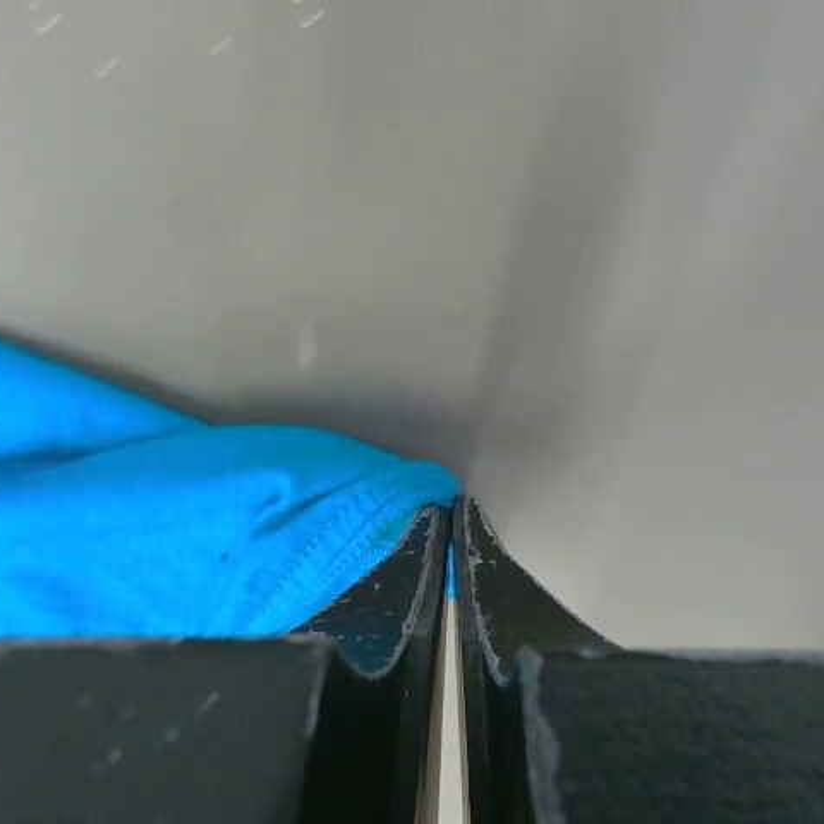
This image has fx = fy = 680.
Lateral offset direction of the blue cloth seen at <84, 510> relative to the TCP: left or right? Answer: left
